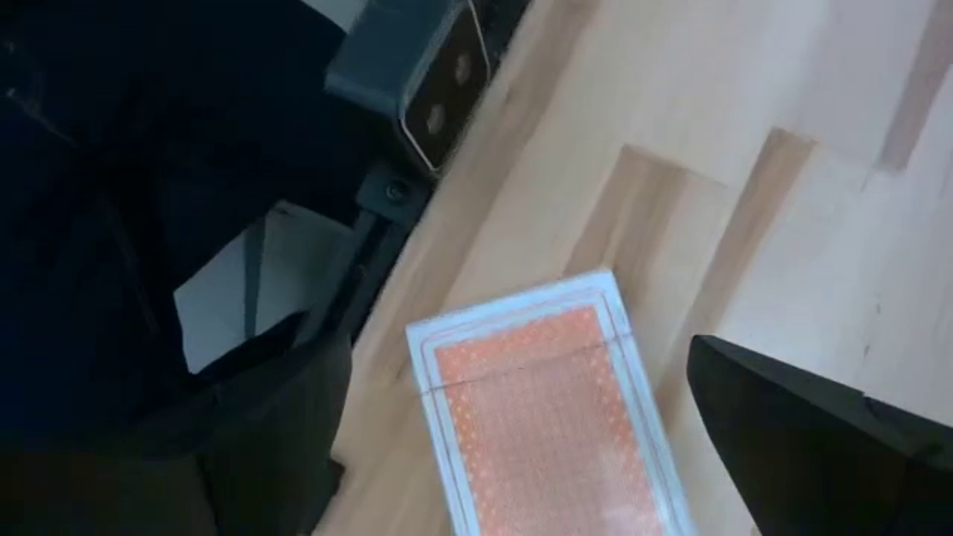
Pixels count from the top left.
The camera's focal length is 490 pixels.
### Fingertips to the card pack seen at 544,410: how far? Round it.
About 0.04 metres from the card pack seen at 544,410.

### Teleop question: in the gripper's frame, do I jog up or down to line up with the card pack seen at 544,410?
In the gripper's own frame, pointing straight at the card pack seen at 544,410 requires the gripper to move down.

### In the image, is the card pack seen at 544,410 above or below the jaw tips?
The card pack seen at 544,410 appears below the jaw tips in the image.

